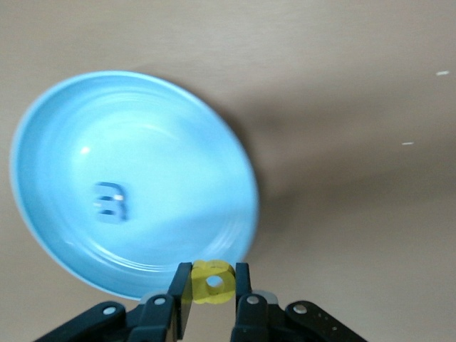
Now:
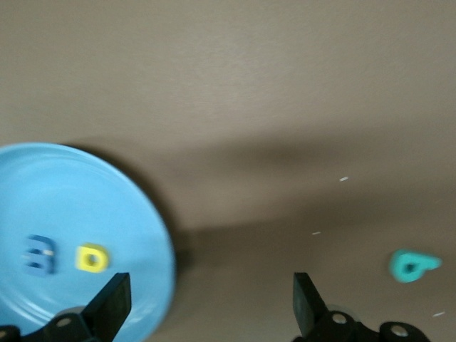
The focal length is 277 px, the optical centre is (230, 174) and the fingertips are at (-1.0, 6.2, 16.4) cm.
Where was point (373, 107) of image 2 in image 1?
out of view
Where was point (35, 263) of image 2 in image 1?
[107, 210]
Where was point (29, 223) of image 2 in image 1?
[95, 169]
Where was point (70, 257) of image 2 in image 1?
[142, 202]
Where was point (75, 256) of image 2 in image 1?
[147, 200]
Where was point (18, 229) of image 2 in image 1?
[85, 176]
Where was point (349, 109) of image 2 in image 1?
out of view
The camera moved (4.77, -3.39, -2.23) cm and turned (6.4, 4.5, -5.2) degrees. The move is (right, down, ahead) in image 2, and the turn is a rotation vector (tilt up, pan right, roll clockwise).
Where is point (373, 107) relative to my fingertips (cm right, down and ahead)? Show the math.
In image 1: out of view, so can't triangulate
Depth ≈ 20.6 cm
Right of the camera ≈ 10.8 cm
Down from the camera ≈ -5.0 cm
Offset = (right, down, depth) - fingertips = (10.8, -5.0, 20.6) - (-1.0, 6.2, 16.4) = (11.8, -11.2, 4.2) cm
Between the fingers? no
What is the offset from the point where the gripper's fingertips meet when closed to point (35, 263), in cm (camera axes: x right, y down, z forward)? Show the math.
In image 1: (107, 210)
Lens distortion: small
Without the rotation = (107, 210) rotated by (-6.4, -4.5, 5.2) degrees = (73, 231)
Parallax in x = 73 - 35 = 38 px
Pixels from centre = 73 - 230 = -157 px
Depth = (focal length · move right - pixels from centre · move ahead) / parallax = (277 · 4.77 - (-157) · (-2.23)) / 38 = (1321.29 - 350.11) / 38 = 971.18 / 38 = 25.6 cm
Right of the camera ≈ -18.2 cm
Down from the camera ≈ 8.3 cm
Offset = (right, down, depth) - fingertips = (-18.2, 8.3, 25.6) - (-1.0, 6.2, 16.4) = (-17.2, 2.1, 9.2) cm
Between the fingers? no
